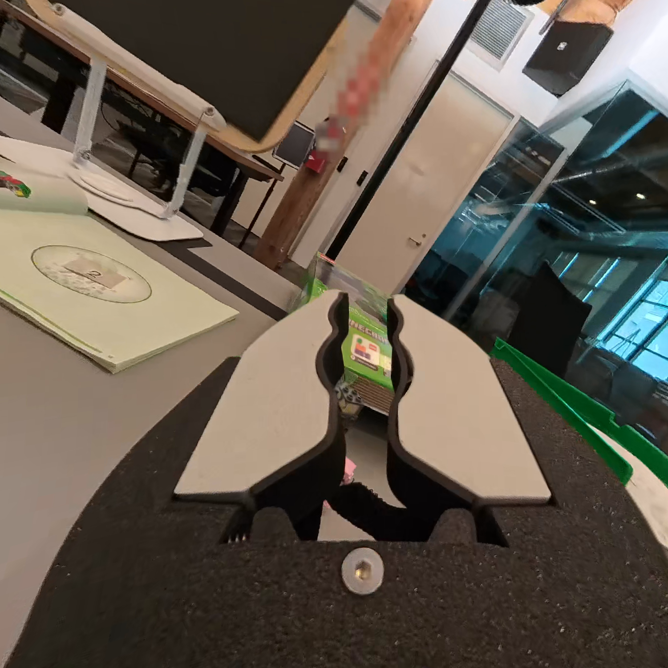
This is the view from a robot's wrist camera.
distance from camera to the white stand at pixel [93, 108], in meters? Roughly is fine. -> Approx. 0.50 m
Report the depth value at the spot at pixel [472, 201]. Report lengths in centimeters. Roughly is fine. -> Approx. 357 cm
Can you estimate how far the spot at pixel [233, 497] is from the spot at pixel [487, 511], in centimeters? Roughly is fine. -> Approx. 4 cm
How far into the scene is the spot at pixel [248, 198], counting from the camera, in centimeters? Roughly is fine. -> Approx. 393 cm
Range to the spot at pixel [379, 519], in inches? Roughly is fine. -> Approx. 8 in
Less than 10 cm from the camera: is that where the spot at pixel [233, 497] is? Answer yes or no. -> Yes
